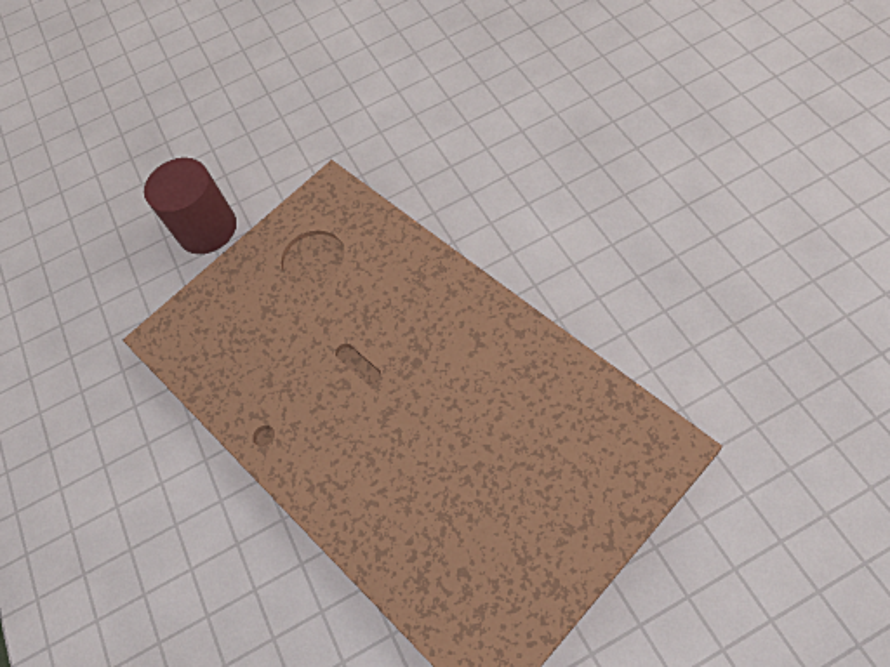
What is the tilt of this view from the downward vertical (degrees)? ~28°
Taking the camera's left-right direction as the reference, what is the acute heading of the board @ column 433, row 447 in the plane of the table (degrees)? ~44°
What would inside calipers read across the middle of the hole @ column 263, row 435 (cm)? ~1 cm
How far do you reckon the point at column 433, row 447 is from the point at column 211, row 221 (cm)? ~15 cm
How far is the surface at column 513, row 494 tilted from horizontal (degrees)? ~0°
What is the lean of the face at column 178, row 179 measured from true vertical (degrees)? ~90°
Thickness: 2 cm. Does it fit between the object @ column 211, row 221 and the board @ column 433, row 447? Nope
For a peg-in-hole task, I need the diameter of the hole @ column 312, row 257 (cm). ~3 cm
